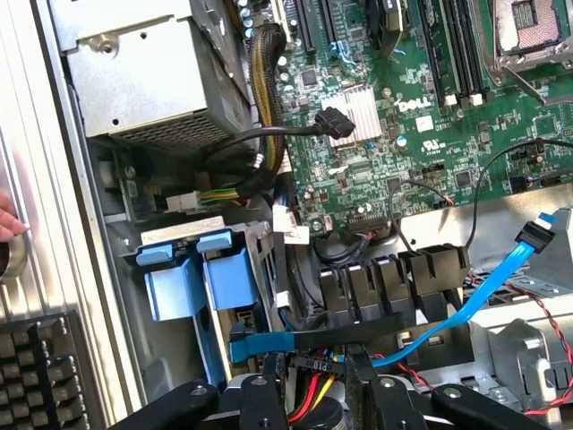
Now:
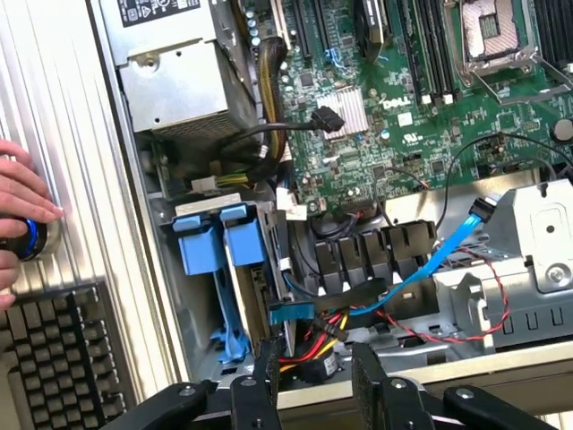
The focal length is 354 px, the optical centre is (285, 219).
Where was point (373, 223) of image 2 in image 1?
[387, 244]
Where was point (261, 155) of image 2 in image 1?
[256, 165]
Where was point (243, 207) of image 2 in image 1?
[227, 234]
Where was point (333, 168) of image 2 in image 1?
[340, 181]
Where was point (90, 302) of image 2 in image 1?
[57, 335]
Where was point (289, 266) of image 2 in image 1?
[288, 302]
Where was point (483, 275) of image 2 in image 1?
[529, 314]
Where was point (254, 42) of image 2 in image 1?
[248, 34]
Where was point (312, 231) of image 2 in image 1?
[315, 254]
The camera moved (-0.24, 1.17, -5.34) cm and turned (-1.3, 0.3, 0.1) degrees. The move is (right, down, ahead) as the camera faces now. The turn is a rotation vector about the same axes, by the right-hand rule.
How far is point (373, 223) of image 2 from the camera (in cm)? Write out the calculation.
Same point in image 1: (387, 244)
Lens distortion: small
Without the rotation = (387, 244) rotated by (1.3, -0.3, -0.1) degrees = (385, 236)
Disparity in y = 236 - 223 = 13 px
Pixels from centre = 236 - 219 = 17 px
Depth = (focal length * move down - pixels from centre * move ahead) / disparity = (354 * 1.17 - 17 * (-5.34)) / 13 = (414.18 - (-90.78)) / 13 = 504.96 / 13 = 38.8 cm
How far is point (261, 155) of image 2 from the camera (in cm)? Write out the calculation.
Same point in image 1: (256, 165)
Lens distortion: small
Without the rotation = (256, 165) rotated by (1.3, -0.3, -0.1) degrees = (254, 157)
Disparity in x = 254 - 261 = -7 px, too small to triangulate
Estimated depth: about 36.9 cm
